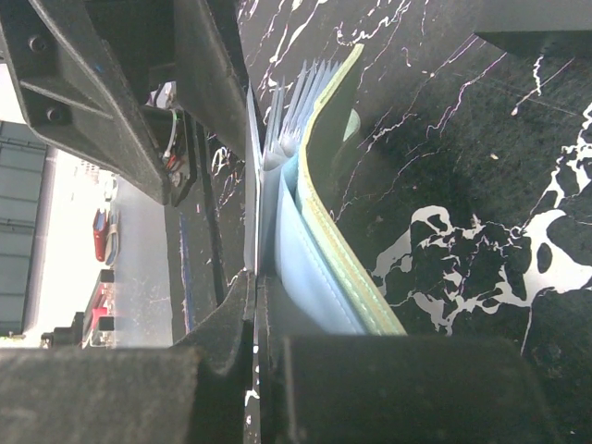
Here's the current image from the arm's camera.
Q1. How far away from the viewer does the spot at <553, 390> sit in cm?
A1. 13.5

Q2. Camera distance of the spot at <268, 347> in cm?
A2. 7.7

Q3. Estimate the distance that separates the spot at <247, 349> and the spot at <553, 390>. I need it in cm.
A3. 11.4

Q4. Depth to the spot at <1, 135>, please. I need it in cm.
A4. 245.0

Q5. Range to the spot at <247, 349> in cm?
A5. 7.5

